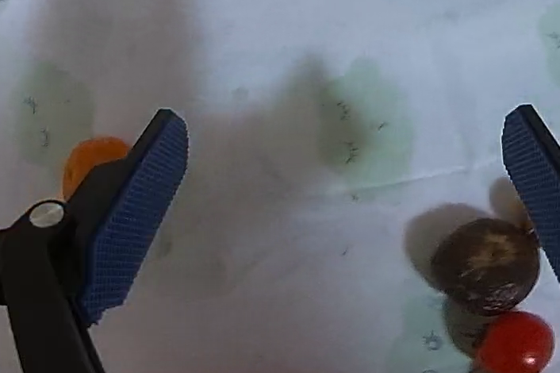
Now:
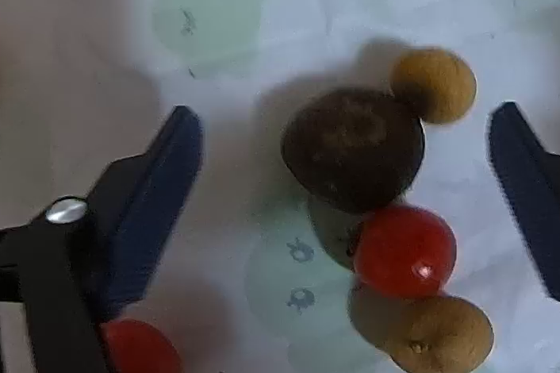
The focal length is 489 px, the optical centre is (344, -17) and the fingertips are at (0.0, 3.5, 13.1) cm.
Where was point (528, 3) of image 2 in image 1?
out of view
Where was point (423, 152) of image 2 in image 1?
[538, 273]
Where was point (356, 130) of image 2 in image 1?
[493, 255]
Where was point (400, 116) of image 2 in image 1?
[526, 246]
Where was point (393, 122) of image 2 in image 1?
[521, 250]
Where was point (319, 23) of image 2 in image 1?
[461, 162]
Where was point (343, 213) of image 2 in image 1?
[475, 316]
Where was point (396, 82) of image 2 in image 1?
[521, 217]
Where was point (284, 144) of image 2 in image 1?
[433, 262]
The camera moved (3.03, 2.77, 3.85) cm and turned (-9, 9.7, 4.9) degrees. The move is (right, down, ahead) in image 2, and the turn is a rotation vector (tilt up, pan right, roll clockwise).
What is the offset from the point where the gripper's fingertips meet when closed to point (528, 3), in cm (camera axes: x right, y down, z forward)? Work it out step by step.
Same point in image 1: out of view, so can't triangulate
Depth ~ 19.2 cm
Right of the camera ~ 7.6 cm
Down from the camera ~ 0.8 cm
From the fingertips = (right, down, depth) - fingertips = (7.6, 0.8, 19.2) - (0.0, 3.5, 13.1) = (7.6, -2.7, 6.1) cm
Is that point where the fingertips would close? no
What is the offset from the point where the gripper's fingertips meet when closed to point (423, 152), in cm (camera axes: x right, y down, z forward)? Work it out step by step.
Same point in image 1: (538, 273)
Lens distortion: too large to triangulate
Depth ~ 13.7 cm
Right of the camera ~ 2.3 cm
Down from the camera ~ 5.0 cm
From the fingertips = (right, down, depth) - fingertips = (2.3, 5.0, 13.7) - (0.0, 3.5, 13.1) = (2.3, 1.5, 0.6) cm
Is that point where the fingertips would close? maybe
